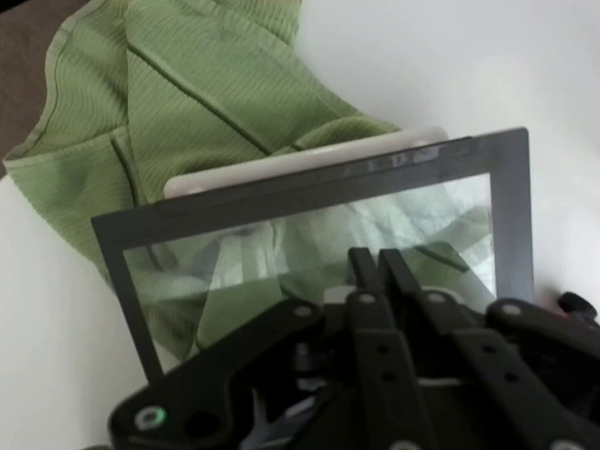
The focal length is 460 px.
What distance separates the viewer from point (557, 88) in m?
0.374

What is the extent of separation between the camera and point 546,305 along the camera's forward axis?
1.221ft

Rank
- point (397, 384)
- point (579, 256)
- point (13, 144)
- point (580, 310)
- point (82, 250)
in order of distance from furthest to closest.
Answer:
point (13, 144)
point (579, 256)
point (580, 310)
point (82, 250)
point (397, 384)

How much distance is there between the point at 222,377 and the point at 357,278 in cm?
6.2

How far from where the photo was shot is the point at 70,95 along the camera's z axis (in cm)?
34.4

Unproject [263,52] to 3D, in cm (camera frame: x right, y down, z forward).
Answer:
(-2.7, -12.8, 34.1)

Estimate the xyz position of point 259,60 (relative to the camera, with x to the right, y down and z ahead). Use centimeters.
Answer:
(-3.0, -12.3, 34.1)

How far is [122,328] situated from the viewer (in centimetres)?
35.7

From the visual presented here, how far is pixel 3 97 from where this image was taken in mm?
1133

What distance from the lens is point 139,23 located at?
0.334 metres

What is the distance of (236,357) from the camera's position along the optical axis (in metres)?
0.101

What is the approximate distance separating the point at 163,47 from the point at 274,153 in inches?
4.40

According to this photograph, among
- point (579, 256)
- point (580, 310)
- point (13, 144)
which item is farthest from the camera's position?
point (13, 144)

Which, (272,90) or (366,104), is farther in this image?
(366,104)

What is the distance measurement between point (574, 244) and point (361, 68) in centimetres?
22.2

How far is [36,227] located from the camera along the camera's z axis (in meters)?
0.355

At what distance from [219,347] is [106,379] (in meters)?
0.299

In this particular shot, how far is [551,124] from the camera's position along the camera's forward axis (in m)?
0.374

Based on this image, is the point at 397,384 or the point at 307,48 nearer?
the point at 397,384

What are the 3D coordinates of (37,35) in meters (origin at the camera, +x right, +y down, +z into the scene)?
(-0.654, -0.474, 1.139)

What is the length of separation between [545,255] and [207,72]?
301mm

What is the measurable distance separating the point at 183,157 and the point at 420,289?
244mm

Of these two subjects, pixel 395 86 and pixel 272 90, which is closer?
pixel 272 90
